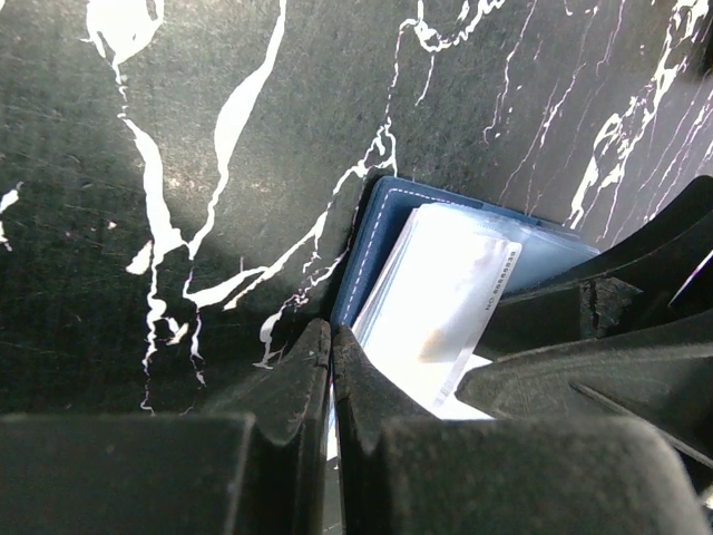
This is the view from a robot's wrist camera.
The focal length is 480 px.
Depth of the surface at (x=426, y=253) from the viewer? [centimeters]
about 15.6 centimeters

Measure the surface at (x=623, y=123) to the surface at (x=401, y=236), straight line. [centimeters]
about 15.7 centimeters

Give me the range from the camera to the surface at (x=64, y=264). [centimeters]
about 9.0 centimeters

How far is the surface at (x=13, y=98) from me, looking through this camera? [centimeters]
about 7.4 centimeters

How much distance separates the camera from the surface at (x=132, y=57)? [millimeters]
about 83 millimeters

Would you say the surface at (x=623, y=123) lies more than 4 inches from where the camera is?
yes

